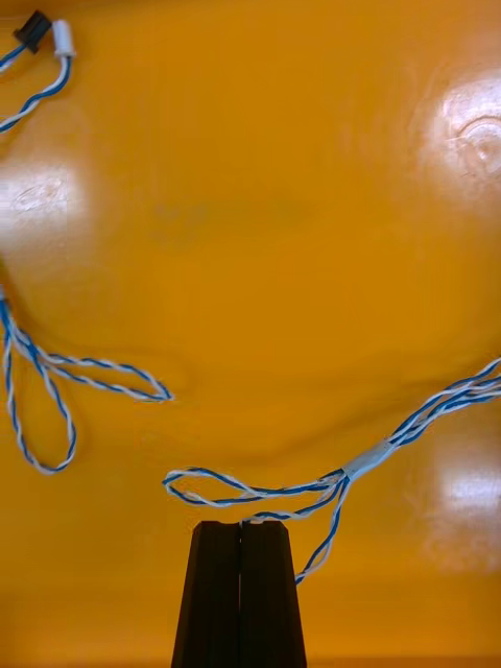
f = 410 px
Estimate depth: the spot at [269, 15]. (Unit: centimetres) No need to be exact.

Its depth is about 12 centimetres.

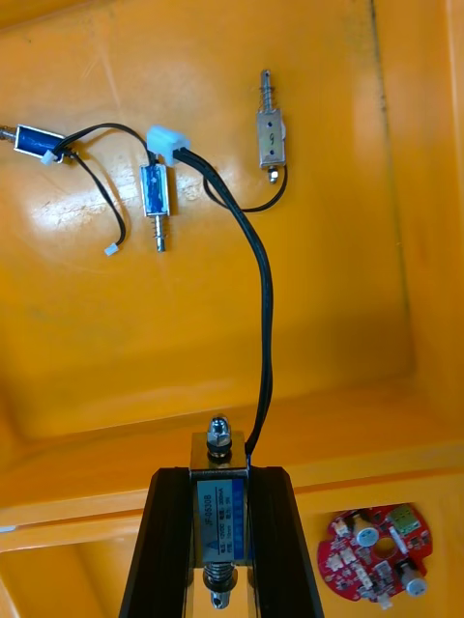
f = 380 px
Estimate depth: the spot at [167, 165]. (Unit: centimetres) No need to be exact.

Its depth is about 23 centimetres.

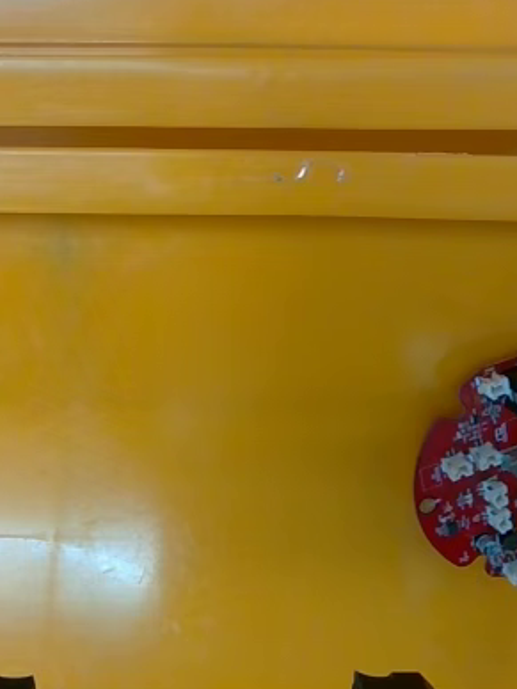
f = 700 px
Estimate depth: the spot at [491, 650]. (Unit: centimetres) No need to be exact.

Its depth is about 30 centimetres.

